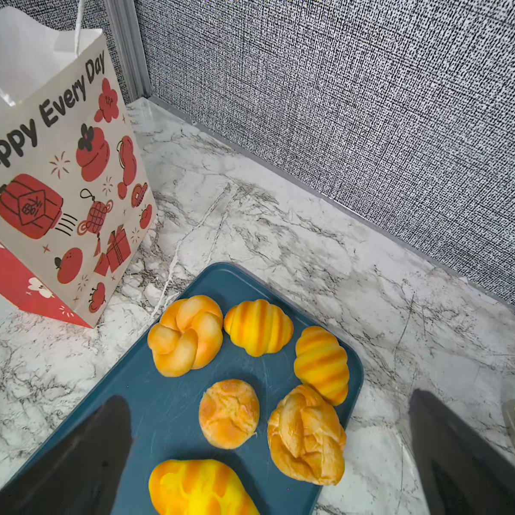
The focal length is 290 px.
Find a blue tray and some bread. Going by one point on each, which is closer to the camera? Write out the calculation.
Blue tray: at (164, 401), depth: about 34.7 cm
Bread: at (307, 435), depth: about 31.1 cm
Compare the depths: 31.1 < 34.7
Answer: bread
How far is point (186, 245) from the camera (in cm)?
47.9
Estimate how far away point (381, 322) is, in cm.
44.3
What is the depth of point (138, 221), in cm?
43.9
